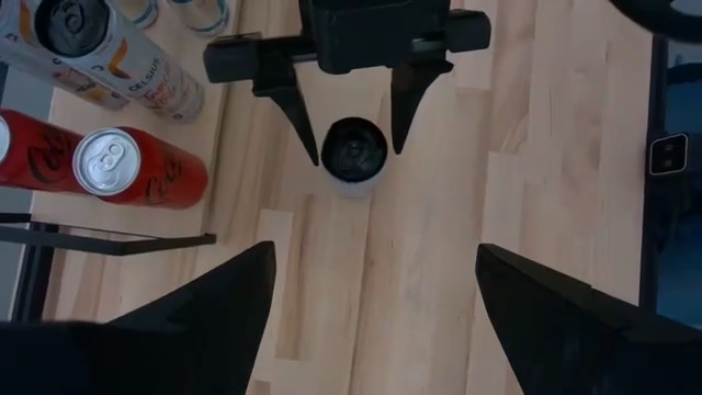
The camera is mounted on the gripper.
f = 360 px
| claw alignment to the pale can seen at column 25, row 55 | 274 mm left, then 68 mm up |
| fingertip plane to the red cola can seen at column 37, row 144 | 194 mm |
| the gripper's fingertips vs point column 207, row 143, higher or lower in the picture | lower |
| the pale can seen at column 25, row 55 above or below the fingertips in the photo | above |
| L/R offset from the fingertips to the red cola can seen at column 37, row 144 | 274 mm left |
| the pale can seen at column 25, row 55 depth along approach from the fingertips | 209 mm |
